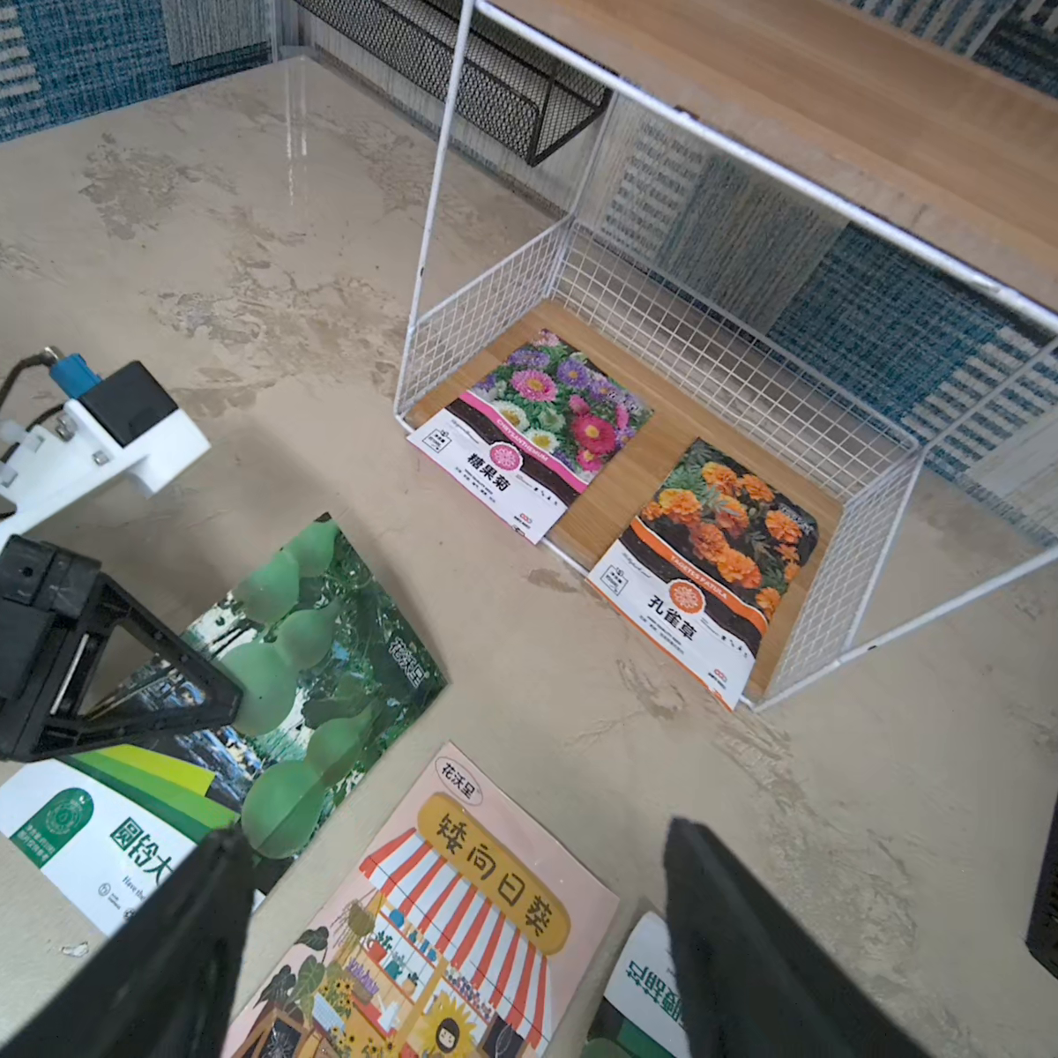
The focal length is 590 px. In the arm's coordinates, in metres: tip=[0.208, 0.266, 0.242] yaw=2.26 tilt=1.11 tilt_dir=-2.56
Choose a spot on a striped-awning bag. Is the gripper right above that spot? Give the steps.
Striped-awning bag: pixel (474, 925)
Spot straight below the gripper: (359, 945)
Error right in the image ≈ 0.054 m
Error up in the image ≈ 0.009 m
Image right, in the arm's axes = (cos(yaw), sin(yaw)) = (cos(2.26), sin(2.26)) = (-0.636, 0.772)
Image up, in the arm's axes = (-sin(yaw), cos(yaw)) = (-0.772, -0.636)
Move = error right × image right + error up × image up = 0.054 × (-0.636, 0.772) + 0.009 × (-0.772, -0.636) = (-0.041, 0.036) m
Target = tip + move = (0.208, 0.266) + (-0.041, 0.036) = (0.167, 0.302) m
Distance to move = √((-0.041)² + 0.036²) = 0.055 m
Lined up (within 0.02 m)? 0.055 ≥ 0.02, so no
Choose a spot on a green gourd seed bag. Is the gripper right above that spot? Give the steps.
Green gourd seed bag: pixel (325, 642)
Spot straight below the gripper: (359, 945)
Error right in the image ≈ -0.033 m
Error up in the image ≈ 0.116 m
Image right, in the arm's axes = (cos(yaw), sin(yaw)) = (cos(2.26), sin(2.26)) = (-0.636, 0.772)
Image up, in the arm's axes = (-sin(yaw), cos(yaw)) = (-0.772, -0.636)
Move = error right × image right + error up × image up = -0.033 × (-0.636, 0.772) + 0.116 × (-0.772, -0.636) = (-0.069, -0.099) m
Target = tip + move = (0.208, 0.266) + (-0.069, -0.099) = (0.139, 0.167) m
Distance to move = √((-0.069)² + (-0.099)²) = 0.121 m
Lined up (within 0.02 m)? 0.121 ≥ 0.02, so no
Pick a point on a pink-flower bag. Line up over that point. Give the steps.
Pink-flower bag: pixel (531, 430)
Spot straight below the gripper: (359, 945)
Error right in the image ≈ 0.094 m
Error up in the image ≈ 0.300 m
Image right, in the arm's axes = (cos(yaw), sin(yaw)) = (cos(2.26), sin(2.26)) = (-0.636, 0.772)
Image up, in the arm's axes = (-sin(yaw), cos(yaw)) = (-0.772, -0.636)
Move = error right × image right + error up × image up = 0.094 × (-0.636, 0.772) + 0.300 × (-0.772, -0.636) = (-0.291, -0.118) m
Target = tip + move = (0.208, 0.266) + (-0.291, -0.118) = (-0.083, 0.148) m
Distance to move = √((-0.291)² + (-0.118)²) = 0.314 m
Lined up before moving (within 0.02 m)? 0.314 ≥ 0.02, so no
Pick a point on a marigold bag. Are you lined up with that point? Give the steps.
Marigold bag: pixel (714, 559)
Spot straight below the gripper: (359, 945)
Error right in the image ≈ 0.222 m
Error up in the image ≈ 0.212 m
Image right, in the arm's axes = (cos(yaw), sin(yaw)) = (cos(2.26), sin(2.26)) = (-0.636, 0.772)
Image up, in the arm's axes = (-sin(yaw), cos(yaw)) = (-0.772, -0.636)
Move = error right × image right + error up × image up = 0.222 × (-0.636, 0.772) + 0.212 × (-0.772, -0.636) = (-0.305, 0.037) m
Target = tip + move = (0.208, 0.266) + (-0.305, 0.037) = (-0.097, 0.303) m
Distance to move = √((-0.305)² + 0.037²) = 0.307 m
Lined up (within 0.02 m)? 0.307 ≥ 0.02, so no
